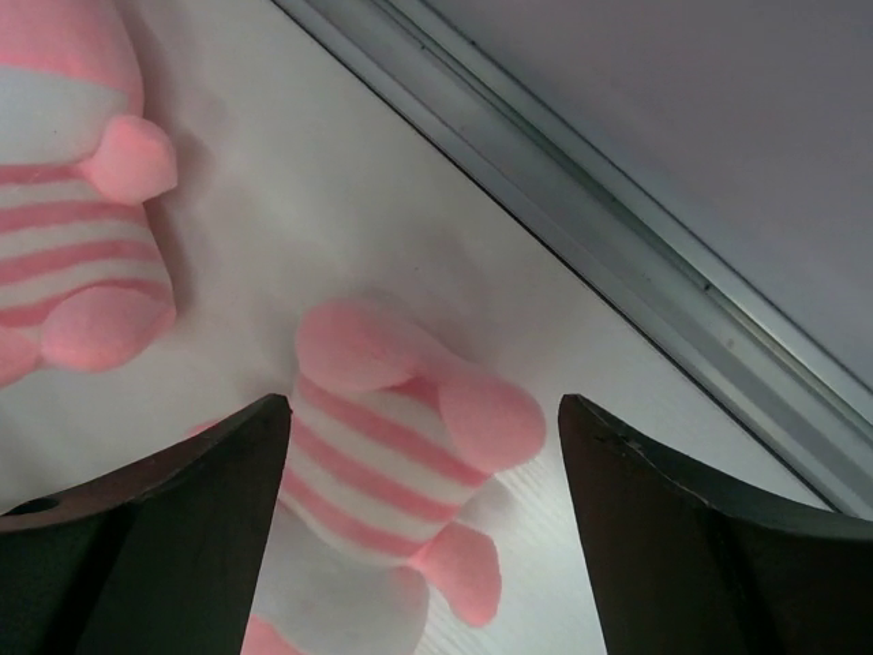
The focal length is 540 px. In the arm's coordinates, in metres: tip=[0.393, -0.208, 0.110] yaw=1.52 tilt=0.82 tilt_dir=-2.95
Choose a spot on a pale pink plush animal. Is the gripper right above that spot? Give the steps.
Pale pink plush animal: pixel (401, 429)
Going straight down, the gripper lands at: (458, 376)
Error right in the picture: about -0.018 m
Error up in the picture: about -0.018 m
Picture right, in the arm's axes = (cos(yaw), sin(yaw)) = (cos(1.52), sin(1.52)) = (0.051, 0.999)
Picture up, in the arm's axes = (-sin(yaw), cos(yaw)) = (-0.999, 0.051)
Move = error right * picture right + error up * picture up = -0.018 * (0.051, 0.999) + (-0.018) * (-0.999, 0.051) = (0.017, -0.019) m
Goal = tip + move = (0.393, -0.208) + (0.017, -0.019) = (0.410, -0.227) m
Distance to move = sqrt(0.017^2 + (-0.019)^2) = 0.025 m
Lined up (within 0.02 m)? 0.025 >= 0.02, so no
